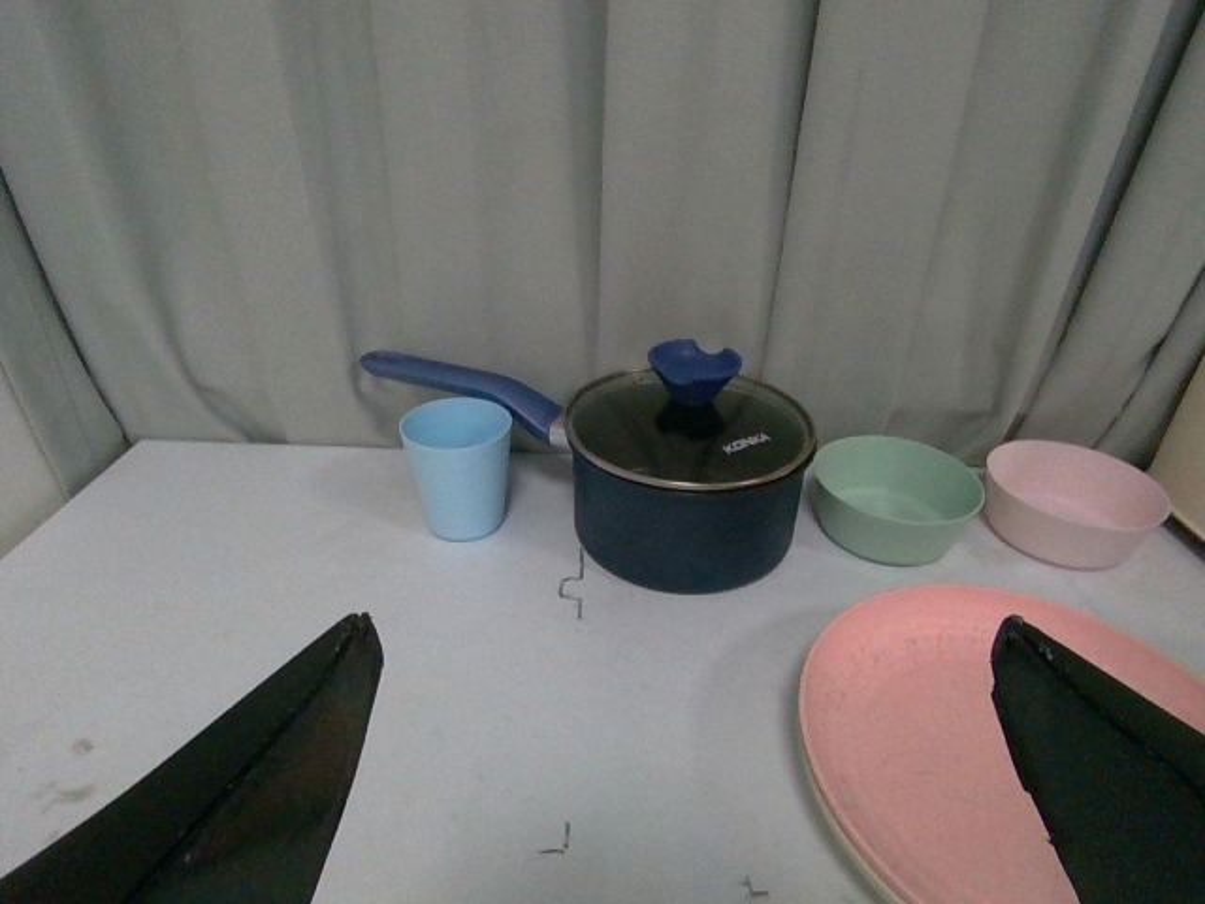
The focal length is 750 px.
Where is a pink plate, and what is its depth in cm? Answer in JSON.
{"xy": [906, 752], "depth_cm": 38.0}
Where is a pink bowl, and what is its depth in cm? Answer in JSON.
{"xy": [1047, 484], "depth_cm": 59.8}
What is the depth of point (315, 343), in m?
0.57
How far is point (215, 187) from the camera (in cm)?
50.0
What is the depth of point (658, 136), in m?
0.48
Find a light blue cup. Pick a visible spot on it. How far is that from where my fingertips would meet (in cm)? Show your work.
Where the fingertips would meet: at (668, 621), depth ≈ 10.2 cm
Light blue cup: at (449, 494), depth ≈ 51.0 cm
Ahead = object depth - fingertip depth = 51.0 - 10.2 = 40.8 cm
Right of the fingertips ≈ -11.3 cm
Down from the fingertips ≈ 0.0 cm
Total distance = √(ahead² + right² + down²) = √(40.8² + (-11.3)² + 0.0²) = 42.3 cm
